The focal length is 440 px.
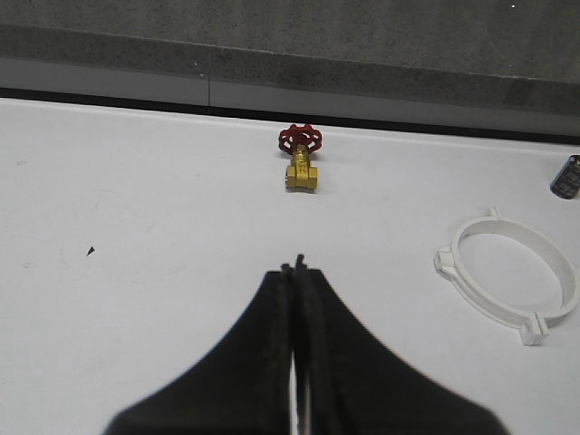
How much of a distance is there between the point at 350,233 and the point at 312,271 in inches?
13.44

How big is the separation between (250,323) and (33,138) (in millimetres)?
515

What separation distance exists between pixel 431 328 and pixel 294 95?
12.82 inches

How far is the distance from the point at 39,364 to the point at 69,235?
0.413ft

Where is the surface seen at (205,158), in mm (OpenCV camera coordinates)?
(-100, -46, 521)

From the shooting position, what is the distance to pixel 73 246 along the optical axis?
0.411 m

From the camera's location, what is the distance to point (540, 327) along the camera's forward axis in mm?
383

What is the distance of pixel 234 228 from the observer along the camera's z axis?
44.8 cm

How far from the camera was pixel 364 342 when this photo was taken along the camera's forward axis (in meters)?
0.084

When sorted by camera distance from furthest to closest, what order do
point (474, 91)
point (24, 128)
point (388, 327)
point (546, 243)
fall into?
point (474, 91)
point (24, 128)
point (546, 243)
point (388, 327)

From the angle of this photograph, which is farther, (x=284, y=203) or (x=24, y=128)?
(x=24, y=128)

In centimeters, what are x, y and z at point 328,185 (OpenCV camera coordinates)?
(4.3, -1.4, 51.1)

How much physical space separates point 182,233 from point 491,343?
11.73 inches

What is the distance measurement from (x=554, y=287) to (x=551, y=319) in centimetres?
5.3

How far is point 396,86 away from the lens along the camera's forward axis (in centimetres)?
55.2

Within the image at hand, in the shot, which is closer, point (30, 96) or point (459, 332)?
point (459, 332)

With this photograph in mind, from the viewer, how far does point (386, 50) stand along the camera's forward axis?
0.562 metres

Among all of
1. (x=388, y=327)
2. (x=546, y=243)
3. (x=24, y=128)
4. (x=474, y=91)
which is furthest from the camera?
(x=474, y=91)

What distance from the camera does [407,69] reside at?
1.751ft

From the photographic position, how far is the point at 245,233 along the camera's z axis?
445 mm

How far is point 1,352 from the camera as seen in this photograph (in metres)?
0.334

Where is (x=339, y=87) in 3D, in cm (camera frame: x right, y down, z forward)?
(6.1, -13.8, 55.8)

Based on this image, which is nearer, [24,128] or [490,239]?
[490,239]
